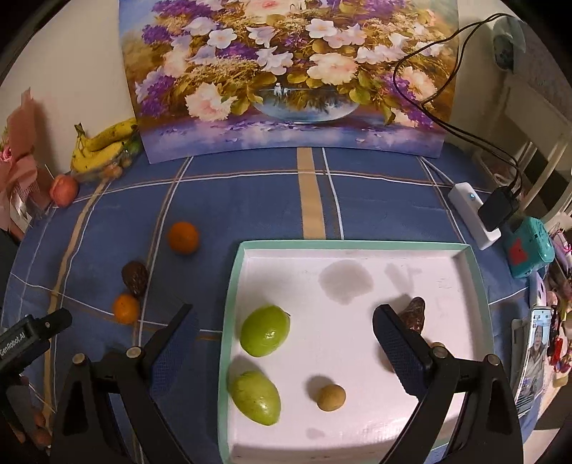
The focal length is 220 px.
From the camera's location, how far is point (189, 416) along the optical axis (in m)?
0.154

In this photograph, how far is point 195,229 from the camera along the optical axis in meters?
0.243

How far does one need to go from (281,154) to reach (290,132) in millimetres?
42

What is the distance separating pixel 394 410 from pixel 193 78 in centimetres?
50.6

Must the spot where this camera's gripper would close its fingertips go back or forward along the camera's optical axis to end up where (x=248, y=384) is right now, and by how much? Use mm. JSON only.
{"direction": "forward", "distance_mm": 18}

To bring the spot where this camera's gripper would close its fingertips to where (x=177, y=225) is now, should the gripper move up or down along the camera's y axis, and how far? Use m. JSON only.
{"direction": "up", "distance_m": 0.060}

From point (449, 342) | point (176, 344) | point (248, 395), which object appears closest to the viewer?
point (176, 344)

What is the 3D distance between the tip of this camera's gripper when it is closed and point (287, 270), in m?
0.105

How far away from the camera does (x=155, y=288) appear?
0.227 metres

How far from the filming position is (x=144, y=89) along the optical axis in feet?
0.804

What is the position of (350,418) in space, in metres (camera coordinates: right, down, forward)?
(0.062, 0.164, 0.152)

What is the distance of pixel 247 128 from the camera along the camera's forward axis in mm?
324

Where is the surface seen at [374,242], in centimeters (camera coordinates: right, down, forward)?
(9.5, -0.2, 22.1)

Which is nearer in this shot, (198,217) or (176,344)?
(176,344)

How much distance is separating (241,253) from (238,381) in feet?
0.410

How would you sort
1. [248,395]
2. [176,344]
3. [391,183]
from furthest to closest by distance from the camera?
[391,183] → [248,395] → [176,344]

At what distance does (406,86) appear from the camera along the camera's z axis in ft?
0.823

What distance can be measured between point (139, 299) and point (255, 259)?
0.511 feet

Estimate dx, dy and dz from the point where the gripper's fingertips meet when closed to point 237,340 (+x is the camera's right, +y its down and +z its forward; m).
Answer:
(-0.047, 0.055, 0.064)

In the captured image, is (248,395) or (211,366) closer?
(248,395)

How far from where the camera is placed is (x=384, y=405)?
0.508 ft

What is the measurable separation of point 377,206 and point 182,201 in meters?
0.277

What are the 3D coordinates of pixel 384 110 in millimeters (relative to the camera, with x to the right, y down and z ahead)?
(168, -226, 291)

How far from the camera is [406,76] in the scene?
237 millimetres

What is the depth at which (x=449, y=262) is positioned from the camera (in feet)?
0.754

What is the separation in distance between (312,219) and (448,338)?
22.1cm

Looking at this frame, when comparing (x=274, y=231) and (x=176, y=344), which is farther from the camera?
(x=274, y=231)
